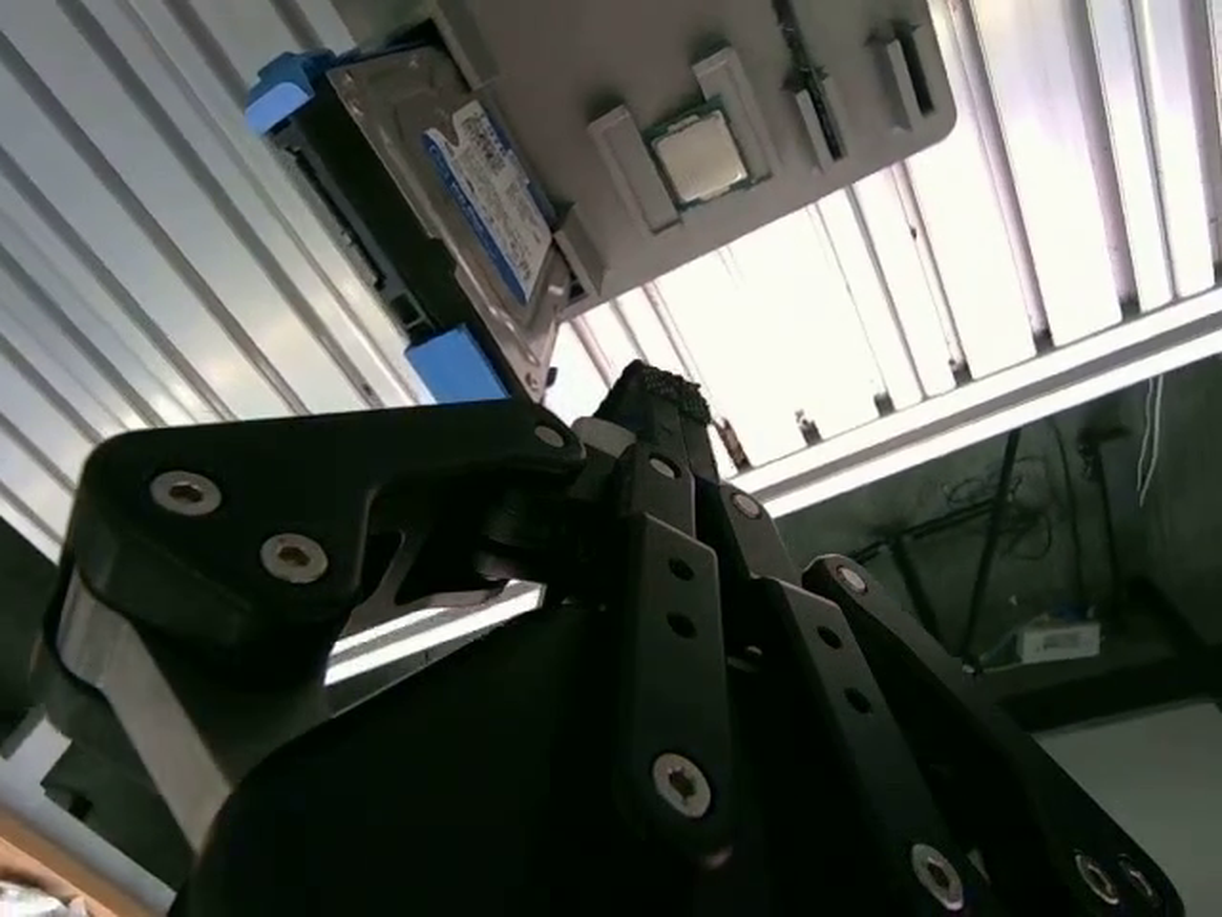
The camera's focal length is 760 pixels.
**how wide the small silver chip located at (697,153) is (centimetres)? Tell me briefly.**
Maybe 3.0 cm.

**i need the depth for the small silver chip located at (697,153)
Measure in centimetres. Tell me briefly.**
Somewhere near 31.5 cm.

